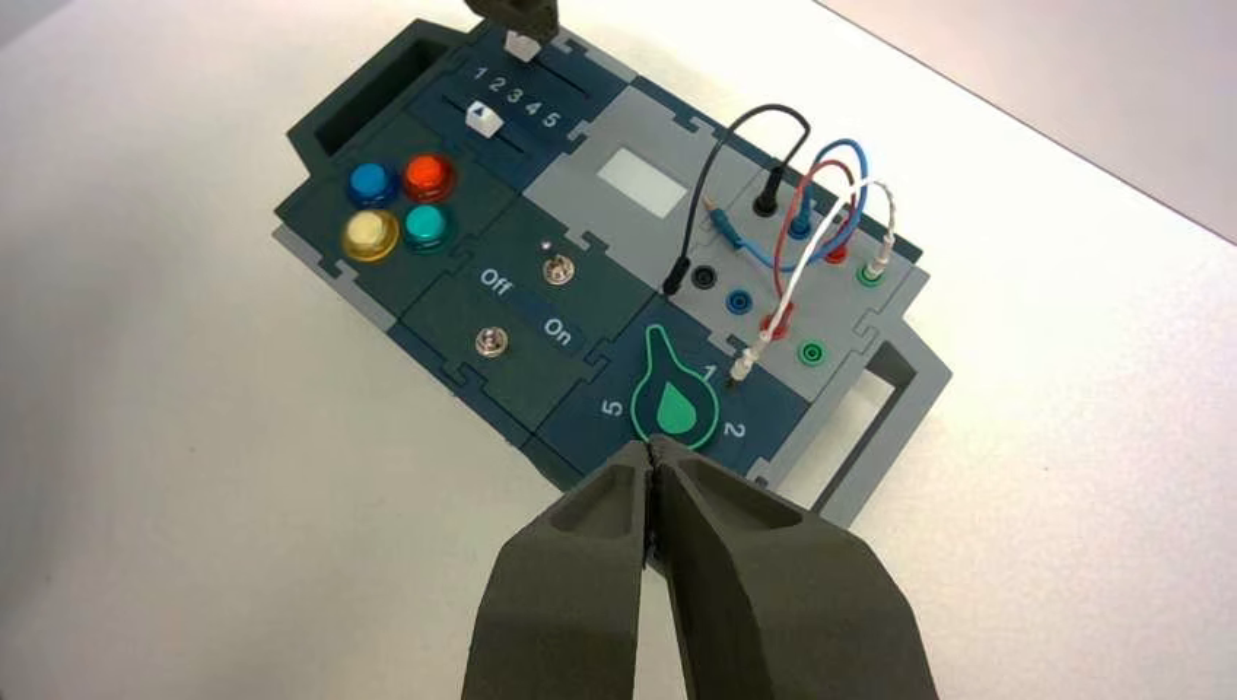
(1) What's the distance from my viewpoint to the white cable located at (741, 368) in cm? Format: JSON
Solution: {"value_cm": 29.4}
